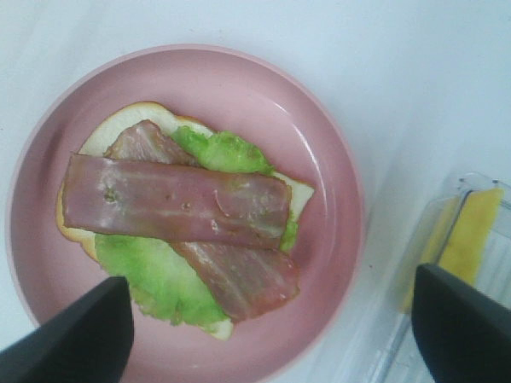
Query: Measured only along the gripper's pointing direction, how far away from the fingertips is the plate seen at (229,89)? Report lengths in cm. Return JSON.
Result: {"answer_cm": 17.5}
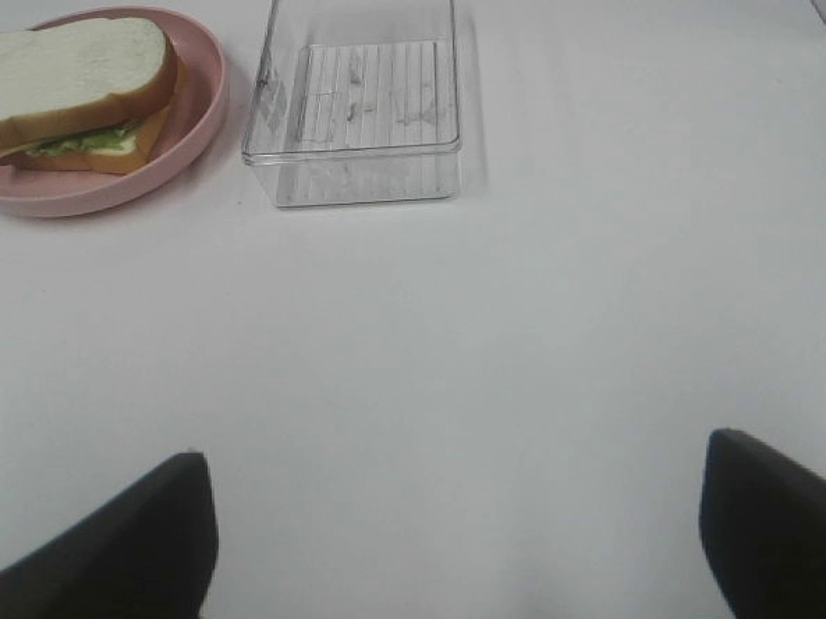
Query: Measured only along the gripper's pointing direction, how far away from the fingertips is the plate seen at (32,194)? Report lengths in cm. Return JSON.
Result: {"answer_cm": 36.1}
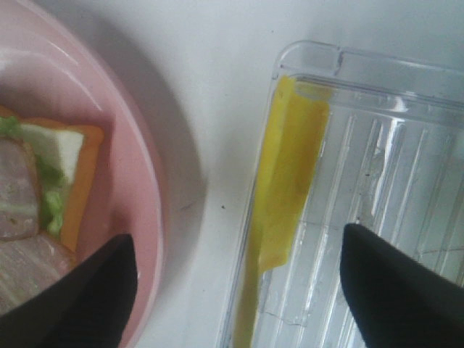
Query: Measured only along the gripper's pointing direction, how far away from the fingertips is the plate seen at (52,77)? Report lengths in cm. Return JSON.
Result: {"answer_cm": 7.2}
